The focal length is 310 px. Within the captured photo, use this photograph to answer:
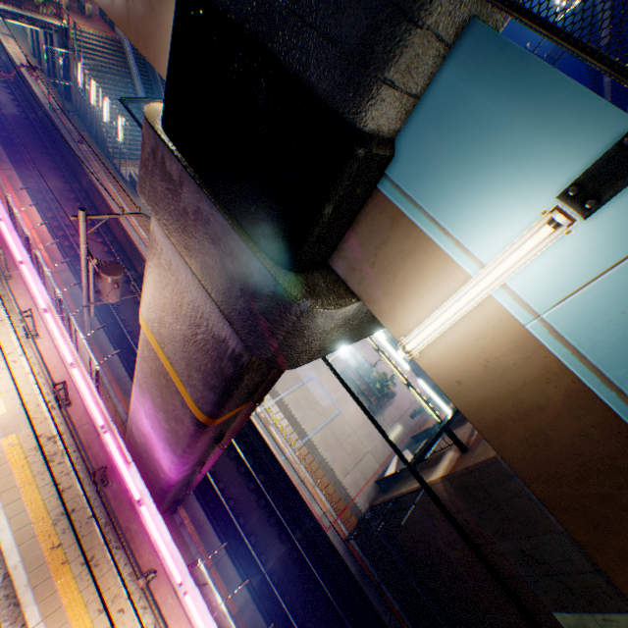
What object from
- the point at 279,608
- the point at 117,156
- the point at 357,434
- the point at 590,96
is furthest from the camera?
the point at 117,156

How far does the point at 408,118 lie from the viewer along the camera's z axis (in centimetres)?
290

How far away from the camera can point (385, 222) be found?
11.1 ft

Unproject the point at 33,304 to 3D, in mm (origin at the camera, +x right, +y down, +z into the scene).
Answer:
(-9075, -302, 10172)

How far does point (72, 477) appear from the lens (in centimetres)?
875

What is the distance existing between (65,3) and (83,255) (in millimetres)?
32073

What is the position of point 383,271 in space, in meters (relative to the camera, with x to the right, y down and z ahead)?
(0.78, -0.48, 3.56)

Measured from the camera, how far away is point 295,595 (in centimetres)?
1528

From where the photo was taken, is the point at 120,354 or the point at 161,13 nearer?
the point at 161,13

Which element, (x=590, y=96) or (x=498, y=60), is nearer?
(x=590, y=96)

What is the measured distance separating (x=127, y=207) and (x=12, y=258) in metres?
15.9

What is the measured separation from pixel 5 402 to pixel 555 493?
12.8 meters

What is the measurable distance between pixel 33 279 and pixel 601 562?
15.9 m

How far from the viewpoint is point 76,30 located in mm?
24734

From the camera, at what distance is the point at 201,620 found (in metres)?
7.59

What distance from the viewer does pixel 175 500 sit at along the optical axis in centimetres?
1340

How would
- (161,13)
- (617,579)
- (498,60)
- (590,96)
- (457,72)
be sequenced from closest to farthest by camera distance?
(590,96) < (498,60) < (457,72) < (617,579) < (161,13)

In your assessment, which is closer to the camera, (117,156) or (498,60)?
(498,60)

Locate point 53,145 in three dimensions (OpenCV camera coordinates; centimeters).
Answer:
(-2236, -1445, 2695)

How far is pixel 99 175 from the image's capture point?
1007 inches

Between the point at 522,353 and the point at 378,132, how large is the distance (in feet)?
7.78

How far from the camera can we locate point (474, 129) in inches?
102

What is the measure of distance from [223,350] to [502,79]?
4.57 metres
